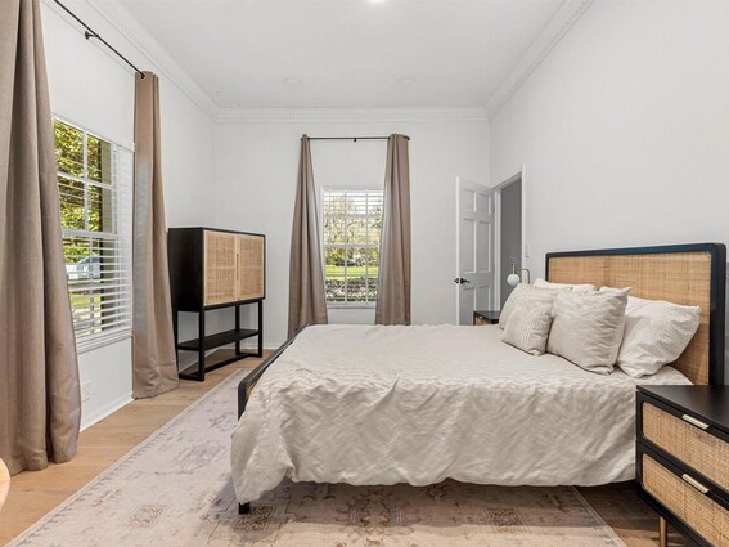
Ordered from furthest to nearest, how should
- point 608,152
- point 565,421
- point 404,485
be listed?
point 608,152 → point 404,485 → point 565,421

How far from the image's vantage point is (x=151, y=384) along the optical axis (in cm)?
336

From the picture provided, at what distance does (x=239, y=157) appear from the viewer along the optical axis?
16.5 feet

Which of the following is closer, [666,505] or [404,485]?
[666,505]

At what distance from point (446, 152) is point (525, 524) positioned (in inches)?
159

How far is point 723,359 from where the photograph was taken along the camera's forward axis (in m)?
1.77

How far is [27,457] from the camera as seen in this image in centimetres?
218

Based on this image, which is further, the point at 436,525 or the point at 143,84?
the point at 143,84

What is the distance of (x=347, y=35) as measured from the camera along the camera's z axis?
333 cm

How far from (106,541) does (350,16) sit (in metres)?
3.36

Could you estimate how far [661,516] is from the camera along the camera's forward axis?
1.51 metres

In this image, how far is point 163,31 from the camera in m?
3.32

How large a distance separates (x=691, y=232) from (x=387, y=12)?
2.39m

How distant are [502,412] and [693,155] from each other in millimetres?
1476

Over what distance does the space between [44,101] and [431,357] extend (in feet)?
8.11

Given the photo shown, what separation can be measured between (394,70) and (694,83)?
2.54 metres

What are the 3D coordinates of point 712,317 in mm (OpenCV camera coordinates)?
(1463, 183, 1777)

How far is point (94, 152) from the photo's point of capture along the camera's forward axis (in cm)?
302

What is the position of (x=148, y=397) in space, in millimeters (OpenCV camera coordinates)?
(-1707, 976, 3344)

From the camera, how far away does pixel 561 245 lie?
3230 mm

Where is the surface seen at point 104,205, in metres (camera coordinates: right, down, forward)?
(-1.93, -0.51, 3.15)

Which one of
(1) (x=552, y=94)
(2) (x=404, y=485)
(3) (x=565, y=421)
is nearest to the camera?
(3) (x=565, y=421)
